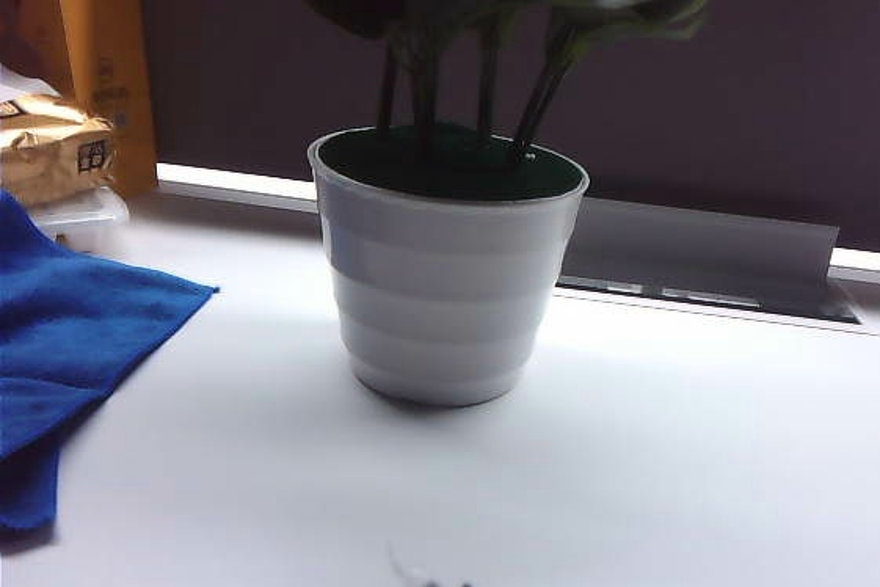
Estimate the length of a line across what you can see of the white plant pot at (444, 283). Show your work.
Actual span ≈ 12.5 cm
Edge pixels: (330, 262), (552, 294)
Apparent span = √((552 - 330)² + (294 - 262)²) = 224 px
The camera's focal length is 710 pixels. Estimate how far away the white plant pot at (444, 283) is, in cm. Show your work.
Depth = focal length × actual span / apparent span = 710 × 12.5 / 224 = 39.6 cm
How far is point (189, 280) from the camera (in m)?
0.531
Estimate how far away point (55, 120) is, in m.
0.525
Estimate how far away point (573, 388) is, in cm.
45.2
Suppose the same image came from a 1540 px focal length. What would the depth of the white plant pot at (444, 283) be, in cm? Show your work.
Depth = focal length × actual span / apparent span = 1540 × 12.5 / 224 = 85.9 cm
